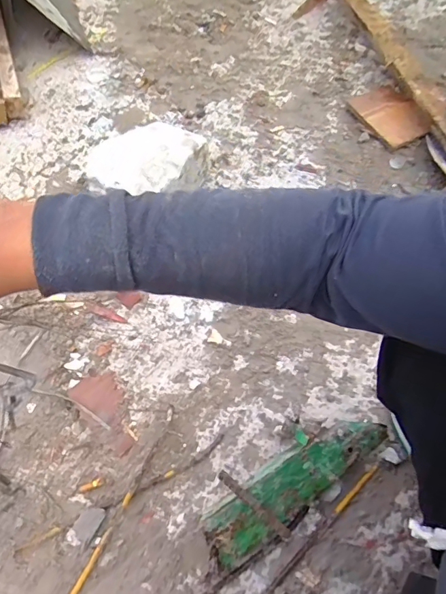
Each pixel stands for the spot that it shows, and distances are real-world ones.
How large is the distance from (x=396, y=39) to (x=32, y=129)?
865 mm

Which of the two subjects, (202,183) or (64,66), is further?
(64,66)

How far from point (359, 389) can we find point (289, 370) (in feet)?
0.381

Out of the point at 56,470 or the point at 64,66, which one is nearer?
the point at 56,470

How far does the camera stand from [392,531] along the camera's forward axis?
0.618 m

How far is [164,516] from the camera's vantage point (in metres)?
0.643

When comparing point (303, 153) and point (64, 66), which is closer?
point (303, 153)

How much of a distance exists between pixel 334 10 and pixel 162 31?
0.429 m

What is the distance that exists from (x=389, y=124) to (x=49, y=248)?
0.922 meters

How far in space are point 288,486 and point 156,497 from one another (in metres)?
0.194

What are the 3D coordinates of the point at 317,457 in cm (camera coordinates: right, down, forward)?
(13.2, 22.2, 62.1)

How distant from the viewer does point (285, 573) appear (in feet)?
1.957

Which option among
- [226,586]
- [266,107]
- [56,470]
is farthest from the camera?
[266,107]

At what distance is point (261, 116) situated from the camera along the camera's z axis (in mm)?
1003

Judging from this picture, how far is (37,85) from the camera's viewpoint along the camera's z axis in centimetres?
105.4

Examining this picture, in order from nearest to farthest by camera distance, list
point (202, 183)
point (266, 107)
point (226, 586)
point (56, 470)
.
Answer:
point (226, 586) → point (56, 470) → point (202, 183) → point (266, 107)

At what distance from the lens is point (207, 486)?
657mm

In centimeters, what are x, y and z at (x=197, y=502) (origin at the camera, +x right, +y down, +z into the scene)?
(-3.7, 29.9, 64.9)

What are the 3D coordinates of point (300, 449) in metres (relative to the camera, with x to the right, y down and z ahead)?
(0.109, 0.215, 0.630)

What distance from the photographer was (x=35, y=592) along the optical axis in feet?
1.973

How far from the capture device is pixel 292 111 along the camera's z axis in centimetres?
101.3

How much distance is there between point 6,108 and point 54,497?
792 mm

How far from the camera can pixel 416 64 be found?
1.007 metres
